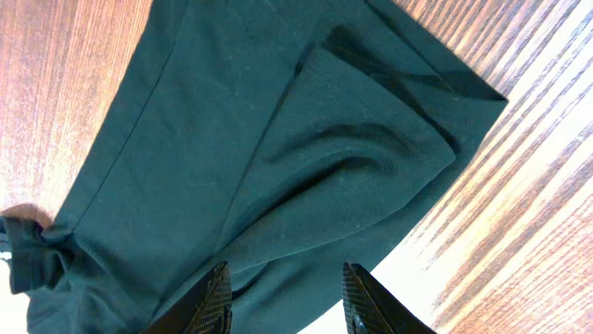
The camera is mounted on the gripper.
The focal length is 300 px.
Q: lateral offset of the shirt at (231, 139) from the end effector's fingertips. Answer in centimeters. The left/right displacement of the shirt at (231, 139) relative to the tool tip is 5.2 cm to the left.
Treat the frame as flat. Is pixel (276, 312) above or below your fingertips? In the frame, pixel (276, 312) is below the fingertips.
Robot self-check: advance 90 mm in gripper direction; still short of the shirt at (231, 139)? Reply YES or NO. YES
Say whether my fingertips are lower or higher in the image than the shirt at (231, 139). In the image, the fingertips appear lower than the shirt at (231, 139).
